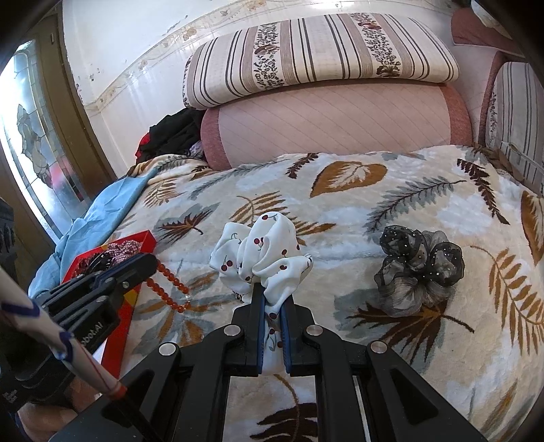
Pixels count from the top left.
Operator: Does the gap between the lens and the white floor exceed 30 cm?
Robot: not visible
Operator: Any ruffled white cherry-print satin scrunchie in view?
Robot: yes
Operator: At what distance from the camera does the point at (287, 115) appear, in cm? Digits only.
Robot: 44.8
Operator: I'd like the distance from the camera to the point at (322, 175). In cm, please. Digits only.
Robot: 36.1
